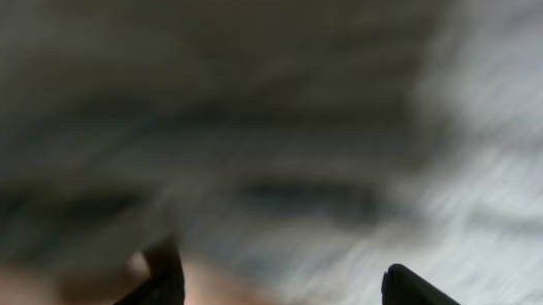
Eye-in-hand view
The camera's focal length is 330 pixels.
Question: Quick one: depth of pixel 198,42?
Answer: 8.1 cm

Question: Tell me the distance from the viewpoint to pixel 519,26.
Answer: 10.8 cm

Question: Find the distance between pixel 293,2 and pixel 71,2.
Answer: 5.0 cm

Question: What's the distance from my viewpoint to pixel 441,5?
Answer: 9.8 cm

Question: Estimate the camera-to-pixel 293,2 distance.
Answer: 8.5 cm

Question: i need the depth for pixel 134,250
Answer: 9.0 cm

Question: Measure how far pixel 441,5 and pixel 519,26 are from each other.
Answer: 3.4 cm

